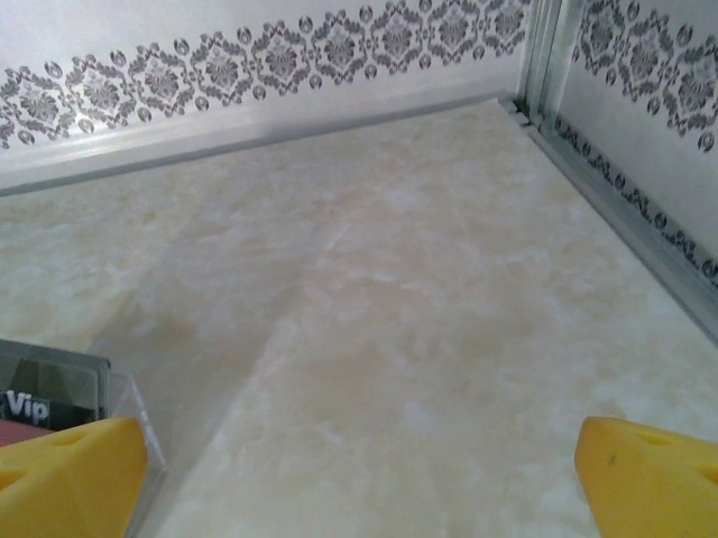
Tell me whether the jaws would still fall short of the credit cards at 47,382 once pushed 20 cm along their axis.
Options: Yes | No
No
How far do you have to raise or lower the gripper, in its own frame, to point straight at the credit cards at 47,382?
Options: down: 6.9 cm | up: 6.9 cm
down: 6.9 cm
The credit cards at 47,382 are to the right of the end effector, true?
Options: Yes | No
No
